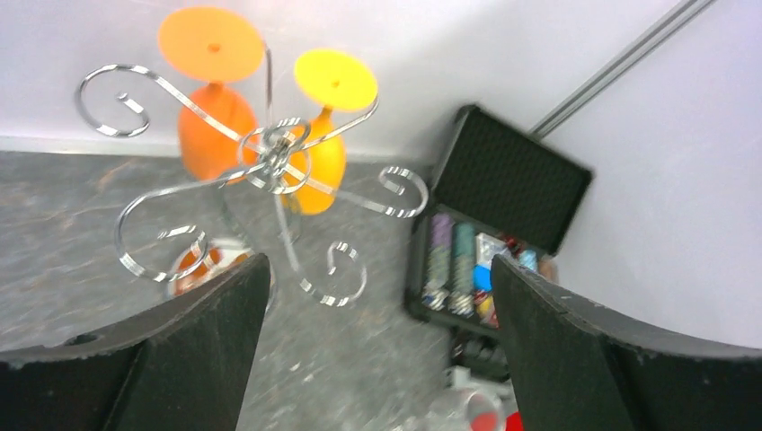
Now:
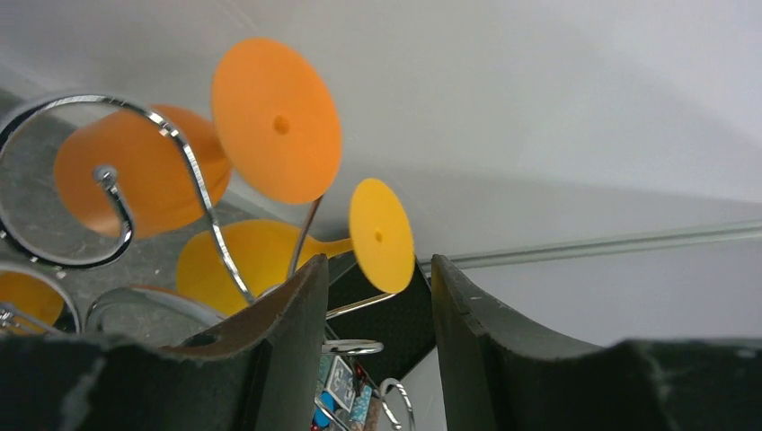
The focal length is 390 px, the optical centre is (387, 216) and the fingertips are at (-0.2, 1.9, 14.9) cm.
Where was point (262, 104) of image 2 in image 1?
[196, 42]
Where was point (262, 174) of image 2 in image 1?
[209, 76]
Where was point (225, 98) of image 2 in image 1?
[169, 48]
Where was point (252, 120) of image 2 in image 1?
[193, 52]
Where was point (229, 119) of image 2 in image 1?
[177, 57]
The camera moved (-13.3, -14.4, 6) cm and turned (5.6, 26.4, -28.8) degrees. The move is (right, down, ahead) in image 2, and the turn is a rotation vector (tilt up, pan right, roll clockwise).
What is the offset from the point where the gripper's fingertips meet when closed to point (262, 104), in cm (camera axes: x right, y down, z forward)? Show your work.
Match in image 1: (196, 42)
Lens distortion: small
Corrected for the turn = (196, 42) rotated by (-5.6, -26.4, 28.8) degrees = (74, -106)
Disparity in y = -106 - 104 = -210 px
Pixels from centre = -106 - 216 = -322 px
Depth = (focal length · move down - pixels from centre · move ahead) / disparity = (390 · (-14.4) - (-322) · 6) / (-210) = (-5616 - (-1932)) / (-210) = -3684 / (-210) = 17.5 cm
Right of the camera = (x - centre x) · depth / focal length = (262 - 387) · 17.5 / 390 = -5.6 cm
Down from the camera = (y - centre y) · depth / focal length = (104 - 216) · 17.5 / 390 = -5.0 cm
From the fingertips = (right, down, depth) - fingertips = (-5.6, -5.0, 17.5) - (-0.2, 1.9, 14.9) = (-5.4, -6.9, 2.6) cm
Between the fingers? no
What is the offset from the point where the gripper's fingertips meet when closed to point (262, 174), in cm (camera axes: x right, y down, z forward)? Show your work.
Match in image 1: (209, 76)
Lens distortion: small
Corrected for the turn = (209, 76) rotated by (-5.6, -26.4, 28.8) degrees = (66, -61)
Disparity in y = -61 - 174 = -235 px
Pixels from centre = -61 - 216 = -277 px
Depth = (focal length · move down - pixels from centre · move ahead) / disparity = (390 · (-14.4) - (-277) · 6) / (-235) = (-5616 - (-1662)) / (-235) = -3954 / (-235) = 16.8 cm
Right of the camera = (x - centre x) · depth / focal length = (262 - 387) · 16.8 / 390 = -5.4 cm
Down from the camera = (y - centre y) · depth / focal length = (174 - 216) · 16.8 / 390 = -1.8 cm
From the fingertips = (right, down, depth) - fingertips = (-5.4, -1.8, 16.8) - (-0.2, 1.9, 14.9) = (-5.2, -3.7, 1.9) cm
Between the fingers? no
